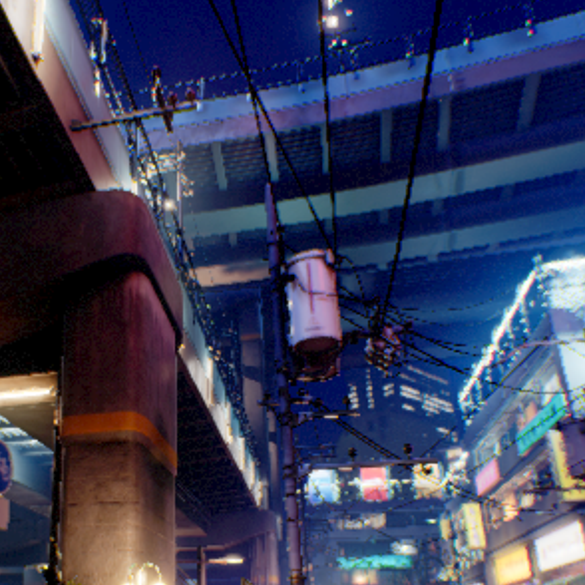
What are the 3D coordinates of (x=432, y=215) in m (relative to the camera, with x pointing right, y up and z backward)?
(7.52, 3.88, -40.57)

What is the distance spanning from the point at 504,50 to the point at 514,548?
22.7m

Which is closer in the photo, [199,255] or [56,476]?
[56,476]

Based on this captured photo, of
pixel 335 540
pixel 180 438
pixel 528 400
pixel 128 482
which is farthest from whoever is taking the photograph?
pixel 335 540

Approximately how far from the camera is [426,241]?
133 feet

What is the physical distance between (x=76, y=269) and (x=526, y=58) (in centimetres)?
2753

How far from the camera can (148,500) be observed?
401 inches

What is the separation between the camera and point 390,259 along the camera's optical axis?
137ft

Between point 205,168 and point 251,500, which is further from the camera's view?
point 251,500

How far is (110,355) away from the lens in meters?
10.8

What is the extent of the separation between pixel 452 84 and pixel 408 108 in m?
1.97

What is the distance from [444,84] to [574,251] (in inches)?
806

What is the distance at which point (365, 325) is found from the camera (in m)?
52.1

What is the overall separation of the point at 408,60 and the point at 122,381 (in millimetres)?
27669

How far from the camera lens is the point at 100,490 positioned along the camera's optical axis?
9.73m

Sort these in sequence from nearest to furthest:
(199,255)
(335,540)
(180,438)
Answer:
(180,438) → (199,255) → (335,540)

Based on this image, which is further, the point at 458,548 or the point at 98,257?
the point at 458,548

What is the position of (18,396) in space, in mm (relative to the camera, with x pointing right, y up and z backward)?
(-5660, -2121, -12265)

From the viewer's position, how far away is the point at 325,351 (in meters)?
11.5

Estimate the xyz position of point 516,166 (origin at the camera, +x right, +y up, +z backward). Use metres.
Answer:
(10.29, 5.57, -35.66)

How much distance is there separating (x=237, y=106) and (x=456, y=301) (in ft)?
80.2

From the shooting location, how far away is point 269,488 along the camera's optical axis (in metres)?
41.0

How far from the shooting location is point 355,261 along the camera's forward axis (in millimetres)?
41538
